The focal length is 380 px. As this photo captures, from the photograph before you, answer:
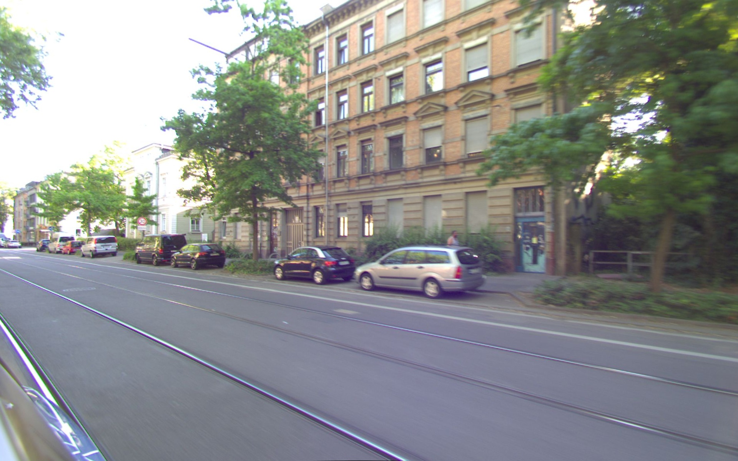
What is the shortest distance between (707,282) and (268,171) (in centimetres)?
1796

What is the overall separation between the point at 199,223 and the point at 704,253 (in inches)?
1619

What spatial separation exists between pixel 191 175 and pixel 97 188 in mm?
12408

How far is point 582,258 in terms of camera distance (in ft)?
49.8

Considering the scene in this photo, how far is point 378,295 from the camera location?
12.2 metres

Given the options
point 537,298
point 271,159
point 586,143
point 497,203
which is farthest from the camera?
point 271,159

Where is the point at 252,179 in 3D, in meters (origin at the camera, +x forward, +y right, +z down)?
(16.06, -4.64, -2.02)

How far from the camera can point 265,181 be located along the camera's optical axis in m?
16.6

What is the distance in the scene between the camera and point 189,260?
21200 mm

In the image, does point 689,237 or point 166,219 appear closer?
point 689,237

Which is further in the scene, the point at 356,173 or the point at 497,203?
the point at 356,173

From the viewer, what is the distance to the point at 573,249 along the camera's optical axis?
15.2 m

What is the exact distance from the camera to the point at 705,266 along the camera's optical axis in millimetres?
12229

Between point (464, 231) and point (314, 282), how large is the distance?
24.4ft

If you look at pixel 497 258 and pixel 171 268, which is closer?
pixel 497 258

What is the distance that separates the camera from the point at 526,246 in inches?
634

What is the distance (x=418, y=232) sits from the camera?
17916 mm

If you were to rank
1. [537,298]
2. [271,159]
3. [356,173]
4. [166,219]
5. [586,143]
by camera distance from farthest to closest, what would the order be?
[166,219] > [356,173] > [271,159] > [537,298] > [586,143]

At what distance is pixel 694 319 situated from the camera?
7672 mm

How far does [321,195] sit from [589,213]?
14.7 metres

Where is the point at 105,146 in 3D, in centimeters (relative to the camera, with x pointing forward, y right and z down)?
(4788, -3225, -1001)

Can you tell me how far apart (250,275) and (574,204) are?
14382 mm

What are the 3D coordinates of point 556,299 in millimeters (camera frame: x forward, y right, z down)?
(9648, 4867, 1718)
